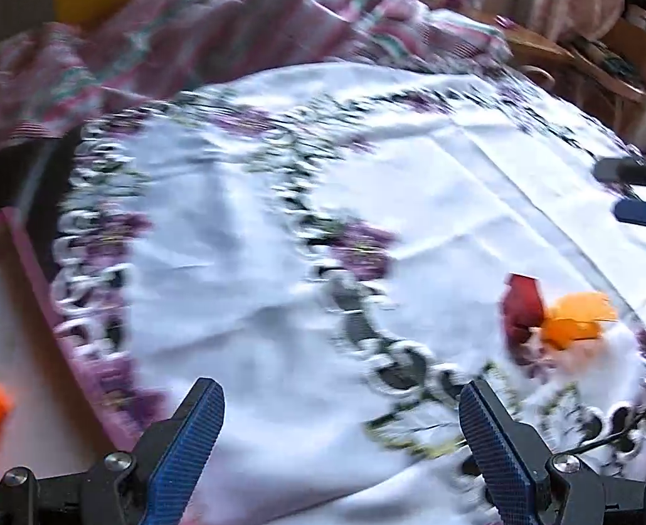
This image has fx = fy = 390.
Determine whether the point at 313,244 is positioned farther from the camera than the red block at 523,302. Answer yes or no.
Yes
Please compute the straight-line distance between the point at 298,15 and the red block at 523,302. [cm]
Roughly 54.5 cm in a straight line.
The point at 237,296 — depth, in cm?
It's 24.2 cm away.
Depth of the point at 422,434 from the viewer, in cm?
18.7 cm or so.
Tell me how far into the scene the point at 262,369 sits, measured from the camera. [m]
The camera is 0.208 m from the point at 262,369.
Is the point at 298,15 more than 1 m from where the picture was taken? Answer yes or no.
No
